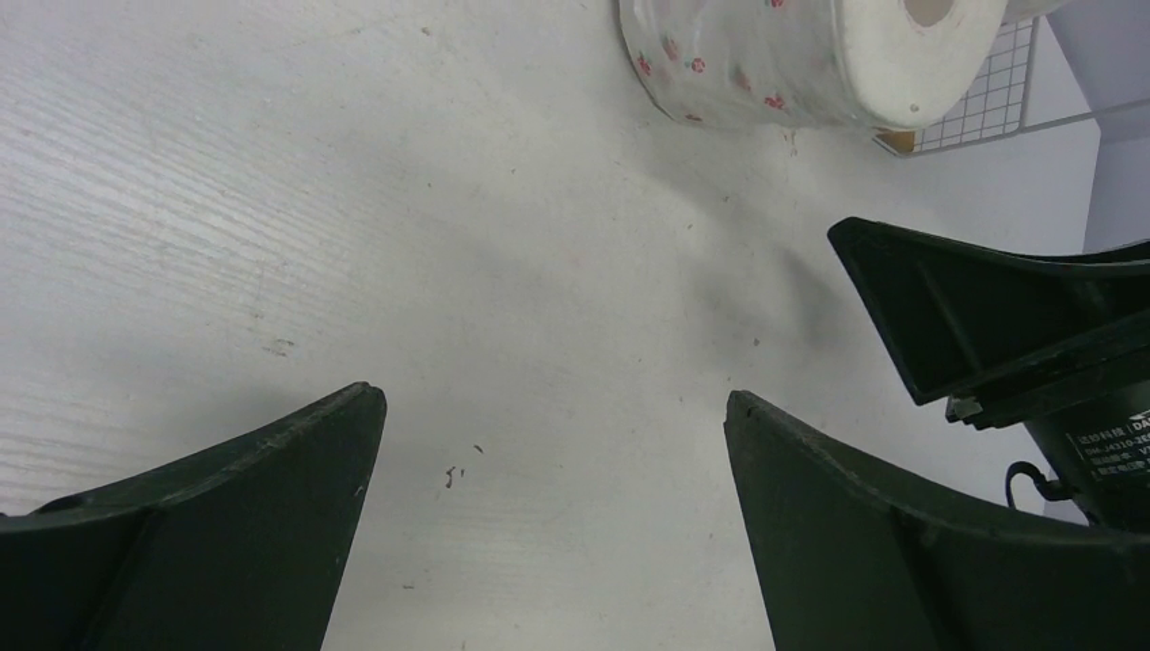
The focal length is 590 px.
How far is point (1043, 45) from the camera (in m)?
0.608
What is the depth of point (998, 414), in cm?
22.8
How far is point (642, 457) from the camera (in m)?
0.298
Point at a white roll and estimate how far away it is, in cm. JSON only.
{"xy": [745, 61], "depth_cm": 22.8}
